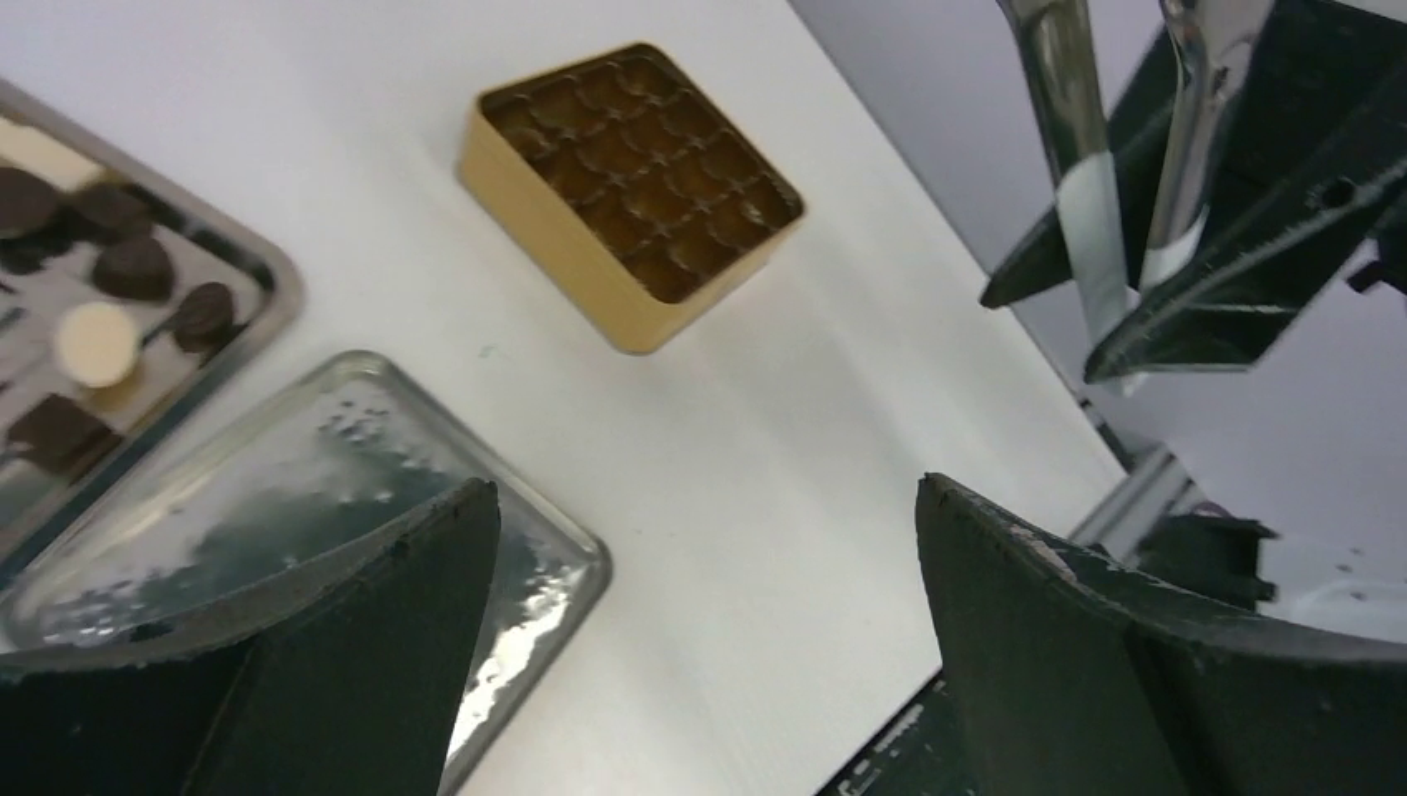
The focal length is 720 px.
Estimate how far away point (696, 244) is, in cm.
47.4
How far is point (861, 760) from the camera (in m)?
0.41
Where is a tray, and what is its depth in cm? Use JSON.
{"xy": [349, 448], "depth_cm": 35.5}
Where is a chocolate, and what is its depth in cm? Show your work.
Pixel: (133, 272)
Opposite edges: (132, 237), (132, 299)
Size in the image = 299 - 237 = 62 px
Physical size ≈ 2.9 cm
Depth = focal length * physical size / size in the image = 720 * 2.9 / 62 = 33.7 cm
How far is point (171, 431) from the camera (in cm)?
32.0
